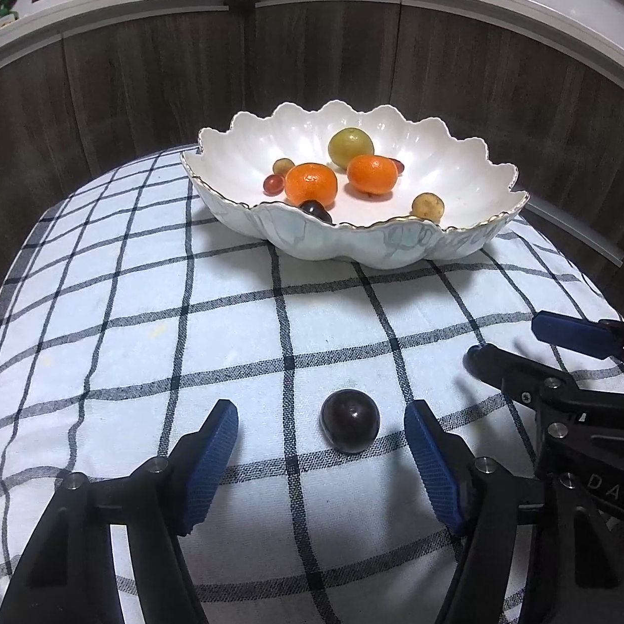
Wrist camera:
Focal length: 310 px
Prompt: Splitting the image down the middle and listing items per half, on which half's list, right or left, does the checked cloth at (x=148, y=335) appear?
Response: Left.

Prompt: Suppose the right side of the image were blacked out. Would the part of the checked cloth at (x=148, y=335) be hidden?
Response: No.

